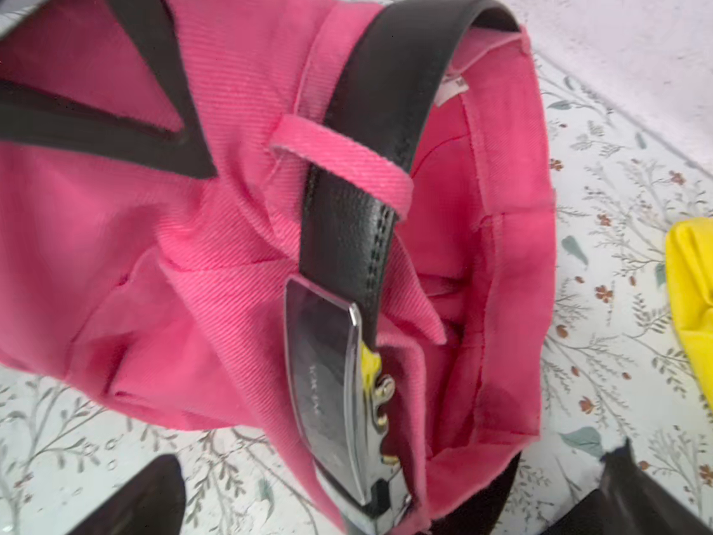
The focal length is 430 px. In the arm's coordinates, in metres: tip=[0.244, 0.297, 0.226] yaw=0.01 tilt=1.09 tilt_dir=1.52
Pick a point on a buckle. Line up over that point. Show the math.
Buckle: pixel (341, 388)
Going straight down, the gripper lands at: (376, 506)
Gap right in the picture ~ -0.014 m
Gap up in the picture ~ 0.025 m
Picture right, in the arm's axes = (cos(yaw), sin(yaw)) = (cos(0.01), sin(0.01)) = (1.000, 0.010)
Picture up, in the arm's axes = (-sin(yaw), cos(yaw)) = (-0.010, 1.000)
Move = gap right * picture right + gap up * picture up = -0.014 * (1.000, 0.010) + 0.025 * (-0.010, 1.000) = (-0.014, 0.025) m
Target = tip + move = (0.244, 0.297) + (-0.014, 0.025) = (0.230, 0.322) m
Length of the move = sqrt((-0.014)**2 + 0.025**2) = 0.029 m
Already lined up (within 0.02 m)? 0.029 >= 0.02, so no
